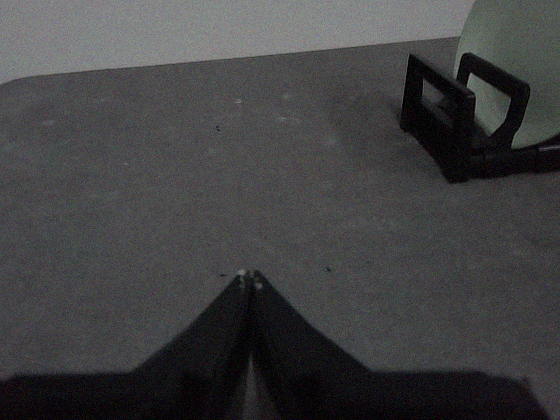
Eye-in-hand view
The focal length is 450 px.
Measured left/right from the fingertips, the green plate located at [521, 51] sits 25.8 cm to the right.
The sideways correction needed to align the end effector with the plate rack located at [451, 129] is 17.3 cm to the right.
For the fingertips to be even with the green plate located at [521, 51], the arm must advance 33.6 cm.
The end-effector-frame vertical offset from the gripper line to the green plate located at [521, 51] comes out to 5.0 cm up.
